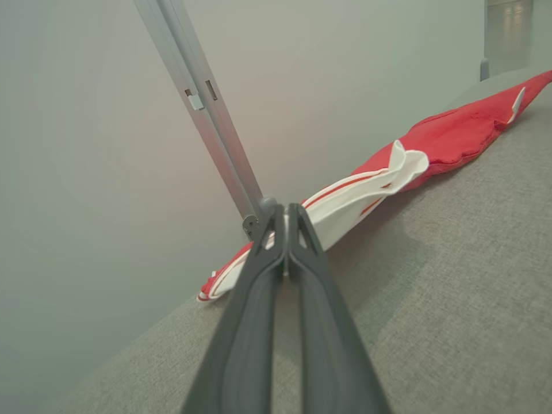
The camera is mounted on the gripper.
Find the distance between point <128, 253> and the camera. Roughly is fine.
approximately 47 cm
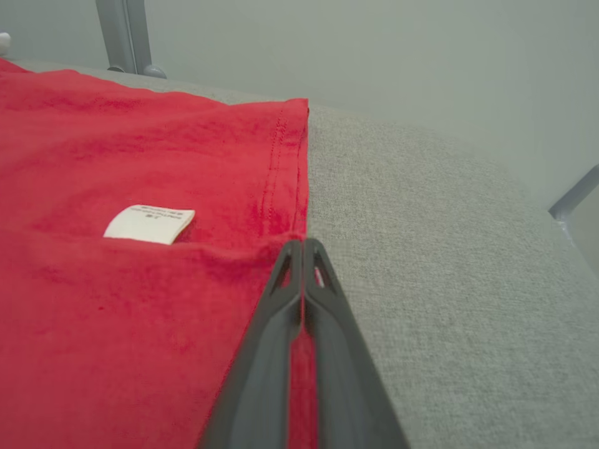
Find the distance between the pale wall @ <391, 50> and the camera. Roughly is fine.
approximately 51 cm
